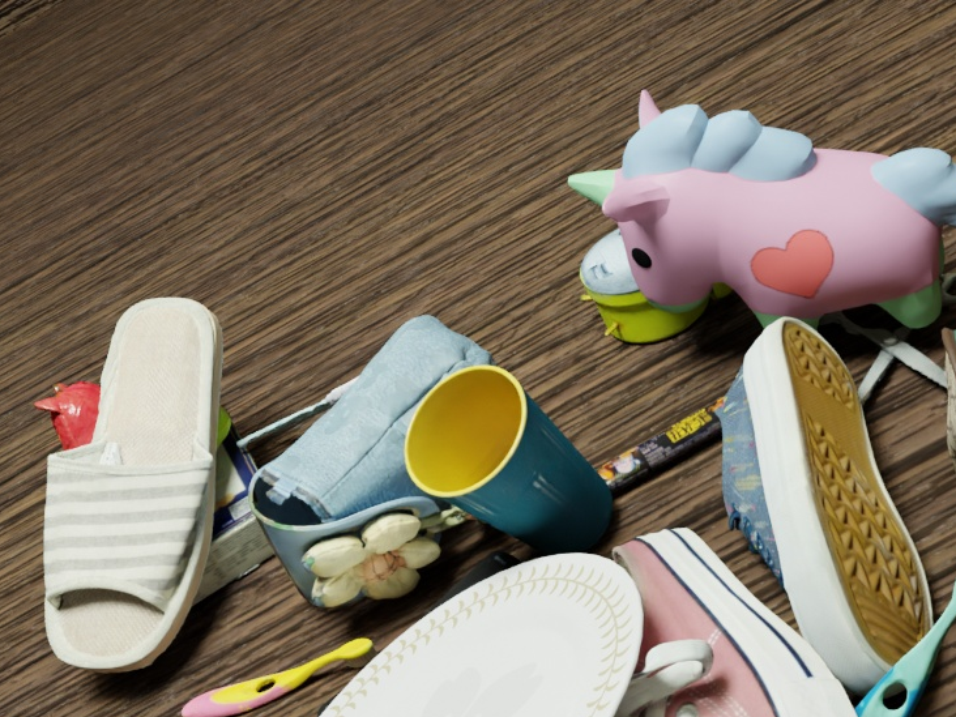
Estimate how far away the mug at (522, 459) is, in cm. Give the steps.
Opposite edges: (413, 415), (612, 518)
Physical span across the line of sight ≈ 12.8 cm
Apparent span = √((612 - 413)² + (518 - 415)²) = 224 px
Focal length ≈ 1200 px
Depth = focal length · physical span / apparent span = 1200 · 12.8 / 224 = 68.6 cm
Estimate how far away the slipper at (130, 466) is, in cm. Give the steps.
Opposite edges: (142, 300), (123, 672)
Physical span across the line of sight ≈ 25.3 cm
Apparent span = √((142 - 123)² + (672 - 300)²) = 372 px
Depth = focal length · physical span / apparent span = 1200 · 25.3 / 372 = 81.6 cm
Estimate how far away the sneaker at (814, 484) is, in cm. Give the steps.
Opposite edges: (751, 346), (879, 681)
Physical span across the line of sight ≈ 18.7 cm
Apparent span = √((879 - 751)² + (681 - 346)²) = 359 px
Depth = focal length · physical span / apparent span = 1200 · 18.7 / 359 = 62.5 cm
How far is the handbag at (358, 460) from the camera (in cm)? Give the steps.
Opposite edges: (275, 554), (490, 354)
Physical span across the line of sight ≈ 18.4 cm
Apparent span = √((490 - 275)² + (554 - 354)²) = 294 px
Depth = focal length · physical span / apparent span = 1200 · 18.4 / 294 = 75.1 cm
